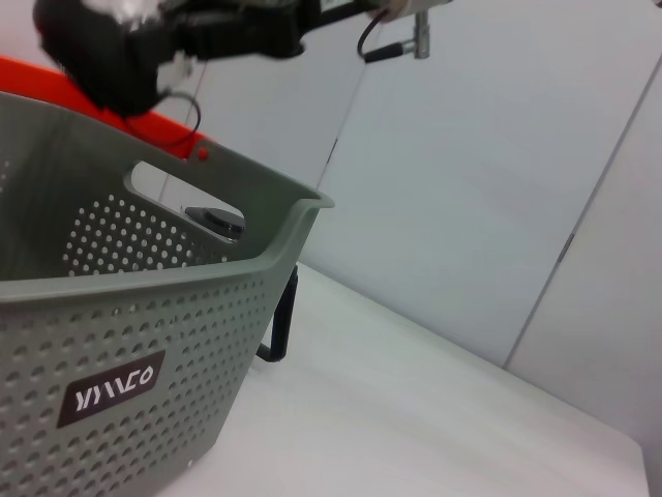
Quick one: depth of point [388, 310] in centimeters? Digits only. 95.2
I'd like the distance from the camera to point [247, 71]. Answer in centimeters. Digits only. 103.9
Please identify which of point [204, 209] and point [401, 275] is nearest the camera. point [204, 209]
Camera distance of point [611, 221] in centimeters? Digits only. 82.3
